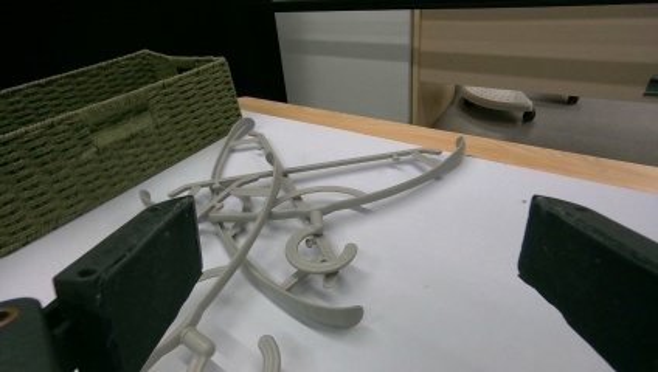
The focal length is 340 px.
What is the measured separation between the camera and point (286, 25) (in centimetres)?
167.6

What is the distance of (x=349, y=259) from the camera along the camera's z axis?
28.4 centimetres

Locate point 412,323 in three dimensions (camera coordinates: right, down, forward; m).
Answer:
(0.064, 0.104, 0.255)

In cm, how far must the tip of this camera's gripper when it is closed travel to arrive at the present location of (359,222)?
24.7

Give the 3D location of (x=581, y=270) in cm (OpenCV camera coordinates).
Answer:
(5.4, 1.8, 7.1)

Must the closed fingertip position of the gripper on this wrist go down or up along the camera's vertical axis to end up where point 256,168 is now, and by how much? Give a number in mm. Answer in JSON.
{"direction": "up", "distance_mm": 35}

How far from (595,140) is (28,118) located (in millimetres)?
1904

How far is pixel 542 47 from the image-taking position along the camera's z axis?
1.171 m

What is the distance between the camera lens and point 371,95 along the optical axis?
1.629 m

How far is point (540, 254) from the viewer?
82 mm

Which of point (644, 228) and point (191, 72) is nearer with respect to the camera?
point (644, 228)

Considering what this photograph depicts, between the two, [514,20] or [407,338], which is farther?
[514,20]

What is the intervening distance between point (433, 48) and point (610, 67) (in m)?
0.594

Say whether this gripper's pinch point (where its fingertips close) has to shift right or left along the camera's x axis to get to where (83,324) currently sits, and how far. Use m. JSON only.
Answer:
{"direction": "left", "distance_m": 0.052}

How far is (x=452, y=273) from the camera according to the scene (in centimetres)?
28.8

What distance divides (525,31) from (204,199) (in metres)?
1.265

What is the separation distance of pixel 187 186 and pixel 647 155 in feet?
5.612

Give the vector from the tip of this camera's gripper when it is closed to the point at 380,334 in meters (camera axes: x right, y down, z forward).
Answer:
(0.031, 0.102, 0.139)

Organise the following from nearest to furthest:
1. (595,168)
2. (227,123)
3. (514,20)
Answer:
(595,168)
(227,123)
(514,20)

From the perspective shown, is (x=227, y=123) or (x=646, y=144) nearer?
(x=227, y=123)

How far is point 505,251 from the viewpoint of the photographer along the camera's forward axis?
0.985ft

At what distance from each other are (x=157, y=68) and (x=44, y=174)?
14.31 inches

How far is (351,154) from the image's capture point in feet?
1.548

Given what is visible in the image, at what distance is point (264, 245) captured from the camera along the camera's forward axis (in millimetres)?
344

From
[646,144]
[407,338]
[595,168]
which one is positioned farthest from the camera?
[646,144]

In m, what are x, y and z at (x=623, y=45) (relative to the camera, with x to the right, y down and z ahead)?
(0.929, -0.445, 1.054)

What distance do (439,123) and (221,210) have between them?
5.259ft
